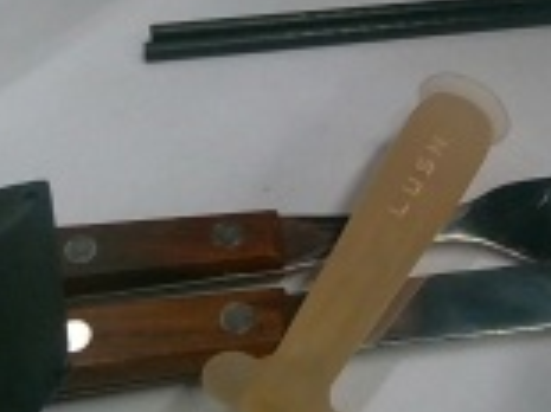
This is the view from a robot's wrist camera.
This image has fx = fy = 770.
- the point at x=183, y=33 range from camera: 19.5cm
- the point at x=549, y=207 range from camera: 16.5cm
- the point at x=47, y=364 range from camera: 8.9cm
